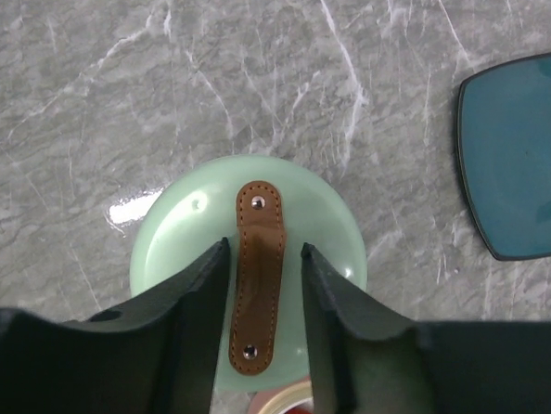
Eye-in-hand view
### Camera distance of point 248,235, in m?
0.153 metres.

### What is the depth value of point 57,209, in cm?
30.9 centimetres.

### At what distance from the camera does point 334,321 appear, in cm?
7.3 centimetres.

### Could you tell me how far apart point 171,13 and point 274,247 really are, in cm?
26.2 centimetres.

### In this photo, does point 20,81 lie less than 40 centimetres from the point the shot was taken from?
Yes.

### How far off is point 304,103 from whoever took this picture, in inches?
13.0 inches.

